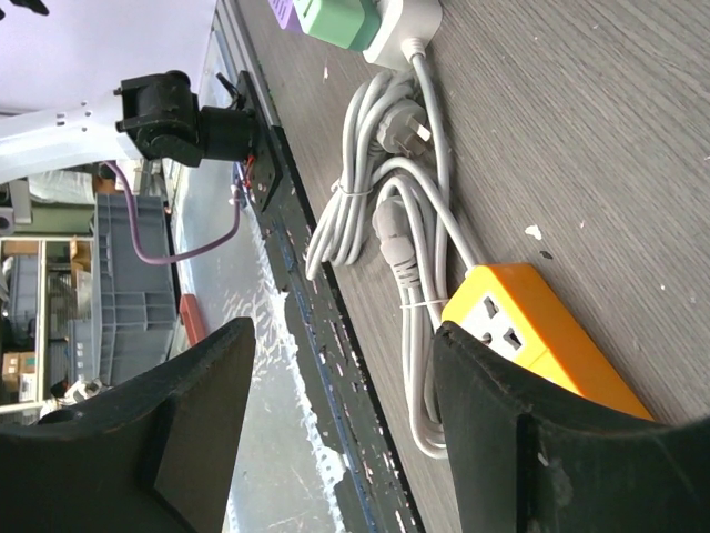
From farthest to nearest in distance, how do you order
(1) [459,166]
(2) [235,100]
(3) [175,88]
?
(2) [235,100] > (3) [175,88] > (1) [459,166]

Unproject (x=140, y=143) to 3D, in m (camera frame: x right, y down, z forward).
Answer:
(-0.230, -0.132, 0.511)

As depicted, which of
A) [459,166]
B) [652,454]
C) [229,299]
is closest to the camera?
[652,454]

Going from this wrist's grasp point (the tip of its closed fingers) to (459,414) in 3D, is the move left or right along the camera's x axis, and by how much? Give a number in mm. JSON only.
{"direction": "right", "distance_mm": 29}

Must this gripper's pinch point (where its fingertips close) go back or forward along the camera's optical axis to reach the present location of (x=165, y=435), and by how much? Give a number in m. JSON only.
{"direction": "back", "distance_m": 0.069}

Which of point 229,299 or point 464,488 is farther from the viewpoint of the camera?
point 229,299

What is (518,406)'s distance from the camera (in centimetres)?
8.0

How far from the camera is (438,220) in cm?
29.0

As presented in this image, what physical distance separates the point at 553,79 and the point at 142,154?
441 mm

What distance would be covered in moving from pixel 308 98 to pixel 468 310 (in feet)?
1.04

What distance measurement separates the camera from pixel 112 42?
2.471ft

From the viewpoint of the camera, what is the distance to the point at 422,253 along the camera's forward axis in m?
0.29

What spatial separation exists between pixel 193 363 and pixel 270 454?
1.716 ft

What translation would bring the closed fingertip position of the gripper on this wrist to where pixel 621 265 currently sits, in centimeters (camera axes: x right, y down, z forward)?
(11.9, -2.0, 5.7)

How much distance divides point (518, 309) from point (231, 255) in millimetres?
556

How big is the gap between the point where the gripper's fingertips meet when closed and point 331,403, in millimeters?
308

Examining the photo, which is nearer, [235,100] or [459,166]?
[459,166]

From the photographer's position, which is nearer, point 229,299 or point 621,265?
point 621,265

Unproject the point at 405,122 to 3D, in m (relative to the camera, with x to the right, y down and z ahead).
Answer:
(0.032, -0.091, 0.306)

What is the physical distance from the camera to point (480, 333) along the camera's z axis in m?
0.24

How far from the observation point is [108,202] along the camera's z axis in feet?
4.15

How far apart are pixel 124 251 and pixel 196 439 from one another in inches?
49.06

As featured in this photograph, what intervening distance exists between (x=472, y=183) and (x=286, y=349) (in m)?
0.31

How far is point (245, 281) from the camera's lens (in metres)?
0.65

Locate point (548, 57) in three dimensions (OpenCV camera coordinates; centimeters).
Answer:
(9.5, -10.3, 23.6)

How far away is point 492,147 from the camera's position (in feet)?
0.88

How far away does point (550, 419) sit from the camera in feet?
0.24
